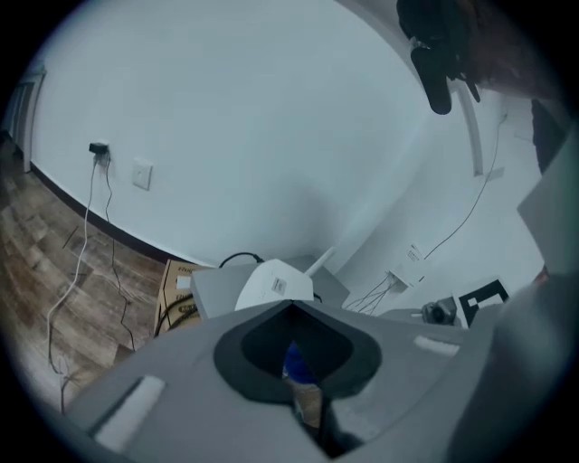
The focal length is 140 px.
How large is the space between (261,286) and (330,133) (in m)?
0.487

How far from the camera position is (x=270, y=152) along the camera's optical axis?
1.286 feet

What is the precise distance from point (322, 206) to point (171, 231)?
0.608 metres

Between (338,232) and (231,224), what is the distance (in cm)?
44.6

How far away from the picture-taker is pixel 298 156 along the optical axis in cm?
41.2

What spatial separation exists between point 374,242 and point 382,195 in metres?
0.197

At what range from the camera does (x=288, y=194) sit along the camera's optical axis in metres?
0.469

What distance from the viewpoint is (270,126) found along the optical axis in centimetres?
35.3

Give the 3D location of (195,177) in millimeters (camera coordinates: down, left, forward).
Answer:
(-177, 313, 381)

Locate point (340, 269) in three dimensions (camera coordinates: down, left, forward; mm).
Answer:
(159, -210, 544)

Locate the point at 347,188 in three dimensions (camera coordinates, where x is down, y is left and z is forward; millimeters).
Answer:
(-165, -220, 491)

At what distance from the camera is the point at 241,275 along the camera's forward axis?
0.839ft

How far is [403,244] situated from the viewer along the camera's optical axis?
576mm

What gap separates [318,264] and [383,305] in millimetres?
824

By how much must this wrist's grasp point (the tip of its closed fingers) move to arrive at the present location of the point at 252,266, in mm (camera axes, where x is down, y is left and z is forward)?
(25, 92, 182)

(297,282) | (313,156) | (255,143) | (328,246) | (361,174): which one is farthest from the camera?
(328,246)

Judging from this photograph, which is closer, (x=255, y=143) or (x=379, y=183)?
(x=255, y=143)

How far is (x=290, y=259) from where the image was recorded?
44.7cm

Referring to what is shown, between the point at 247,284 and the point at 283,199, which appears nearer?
the point at 247,284

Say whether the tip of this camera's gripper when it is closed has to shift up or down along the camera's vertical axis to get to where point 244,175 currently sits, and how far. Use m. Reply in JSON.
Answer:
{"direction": "up", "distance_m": 0.234}

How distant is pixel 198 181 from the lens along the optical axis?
0.389m

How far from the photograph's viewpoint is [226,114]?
12.24 inches

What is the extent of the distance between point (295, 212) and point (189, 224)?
40.6cm

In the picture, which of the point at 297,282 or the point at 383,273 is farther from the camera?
the point at 383,273

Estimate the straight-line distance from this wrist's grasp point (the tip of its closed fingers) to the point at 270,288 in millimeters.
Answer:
140

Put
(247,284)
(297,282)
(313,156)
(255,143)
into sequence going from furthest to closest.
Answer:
(313,156) → (255,143) → (297,282) → (247,284)

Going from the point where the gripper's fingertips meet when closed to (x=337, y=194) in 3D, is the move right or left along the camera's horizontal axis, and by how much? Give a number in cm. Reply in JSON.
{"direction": "right", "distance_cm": 17.3}
